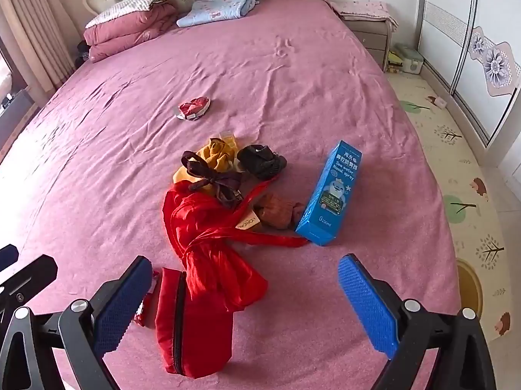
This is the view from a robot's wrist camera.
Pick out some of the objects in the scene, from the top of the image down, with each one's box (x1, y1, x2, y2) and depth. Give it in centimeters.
pink folded quilt: [89, 14, 176, 63]; 126.2 cm
grey nightstand: [344, 20, 392, 71]; 121.7 cm
red and white pouch: [176, 97, 211, 120]; 55.2 cm
yellow cloth bag: [173, 138, 236, 194]; 38.2 cm
blue nasal spray box: [296, 141, 362, 246]; 29.6 cm
red drawstring bag: [163, 180, 307, 312]; 34.6 cm
brown cloth bundle: [253, 193, 305, 230]; 34.1 cm
red fabric pouch: [155, 268, 233, 379]; 24.1 cm
red and white pouch: [133, 270, 160, 327]; 29.5 cm

